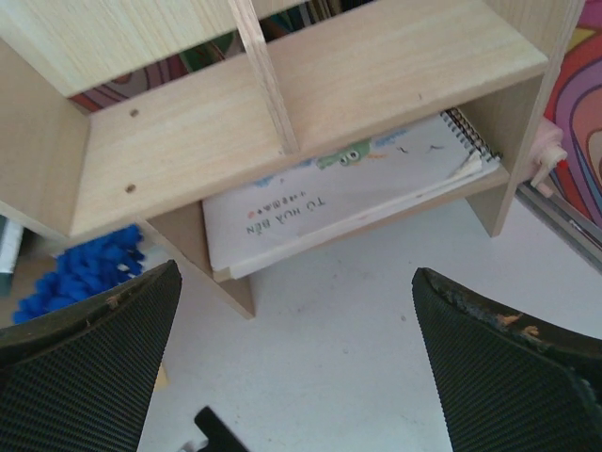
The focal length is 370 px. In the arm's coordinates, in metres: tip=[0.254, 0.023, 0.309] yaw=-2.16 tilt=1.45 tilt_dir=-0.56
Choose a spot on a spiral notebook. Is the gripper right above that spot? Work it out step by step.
Spiral notebook: pixel (261, 221)
Where the gripper would land: (371, 394)
Error right in the picture ≈ -0.084 m
Error up in the picture ≈ 0.147 m
Picture right, in the arm's axes = (cos(yaw), sin(yaw)) = (cos(-2.16), sin(-2.16)) = (-0.556, -0.831)
Picture up, in the arm's axes = (-sin(yaw), cos(yaw)) = (0.831, -0.556)
Move = error right × picture right + error up × picture up = -0.084 × (-0.556, -0.831) + 0.147 × (0.831, -0.556) = (0.169, -0.012) m
New position = tip + move = (0.254, 0.023) + (0.169, -0.012) = (0.423, 0.011) m
Length of the move = √(0.169² + (-0.012)²) = 0.169 m
Lined up (within 0.02 m)? 0.169 ≥ 0.02, so no
